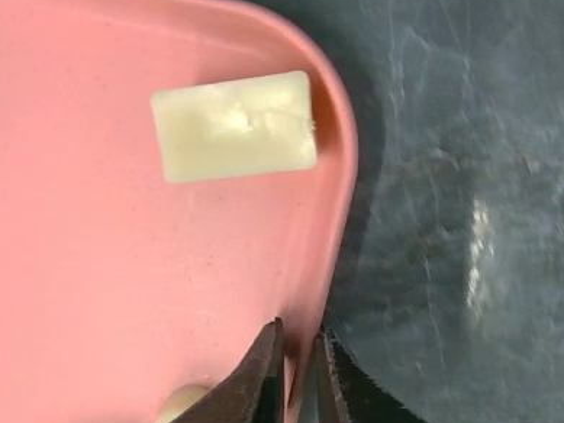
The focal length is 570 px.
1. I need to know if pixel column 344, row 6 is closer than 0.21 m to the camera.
yes
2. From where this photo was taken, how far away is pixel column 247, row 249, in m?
0.150 m
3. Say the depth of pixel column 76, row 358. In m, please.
0.164 m
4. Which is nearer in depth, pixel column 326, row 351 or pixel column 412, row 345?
pixel column 326, row 351
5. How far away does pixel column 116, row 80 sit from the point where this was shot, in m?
0.150 m
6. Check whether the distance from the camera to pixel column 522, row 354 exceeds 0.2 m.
no
